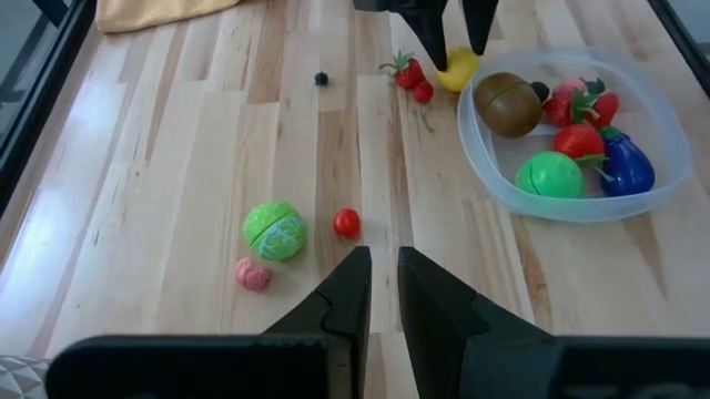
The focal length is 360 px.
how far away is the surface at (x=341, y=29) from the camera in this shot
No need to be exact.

438 mm

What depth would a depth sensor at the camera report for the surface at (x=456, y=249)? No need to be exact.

300 mm

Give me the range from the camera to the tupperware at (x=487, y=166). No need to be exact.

311 mm

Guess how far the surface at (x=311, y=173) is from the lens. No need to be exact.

344 mm

